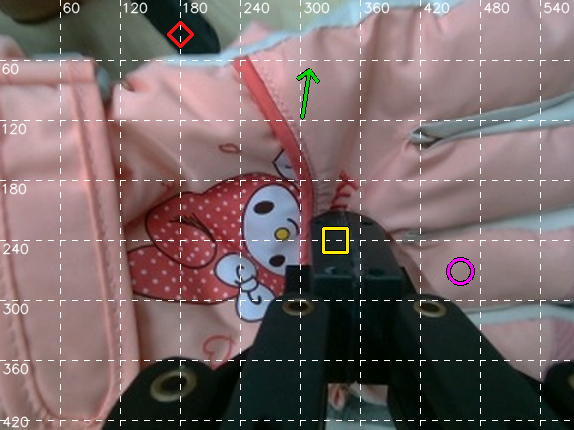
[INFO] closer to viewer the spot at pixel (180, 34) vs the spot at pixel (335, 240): The spot at pixel (335, 240)
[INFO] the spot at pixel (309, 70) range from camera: 8.3 cm
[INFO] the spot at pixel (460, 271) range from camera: 9.1 cm
